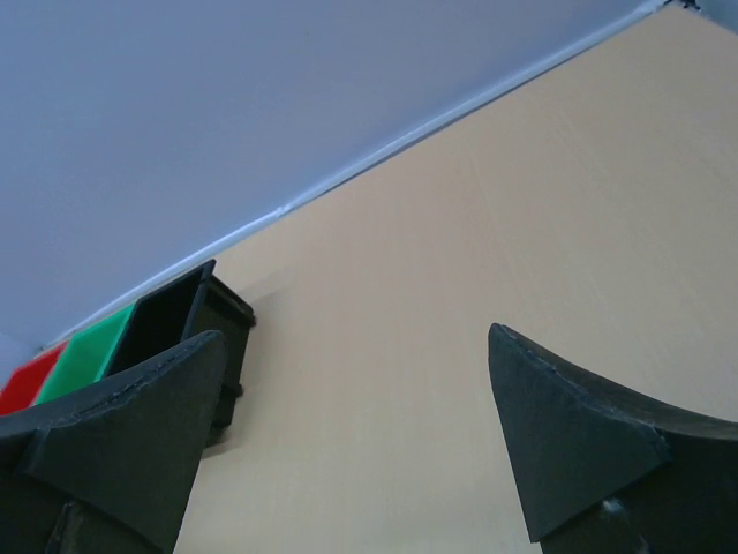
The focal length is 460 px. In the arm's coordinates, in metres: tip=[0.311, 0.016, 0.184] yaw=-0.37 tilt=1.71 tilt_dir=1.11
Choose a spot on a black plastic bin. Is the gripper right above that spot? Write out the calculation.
Black plastic bin: at (178, 302)
Spot straight below the gripper: (530, 515)
Gap right in the image ≈ -0.310 m
Gap up in the image ≈ 0.273 m
Image right, in the arm's axes = (cos(yaw), sin(yaw)) = (cos(-0.37), sin(-0.37)) = (0.932, -0.362)
Image up, in the arm's axes = (-sin(yaw), cos(yaw)) = (0.362, 0.932)
Move = gap right × image right + gap up × image up = -0.310 × (0.932, -0.362) + 0.273 × (0.362, 0.932) = (-0.190, 0.367) m
Target = tip + move = (0.311, 0.016) + (-0.190, 0.367) = (0.121, 0.383) m
Distance to move = √((-0.190)² + 0.367²) = 0.413 m
Lined up (within 0.02 m)? 0.413 ≥ 0.02, so no
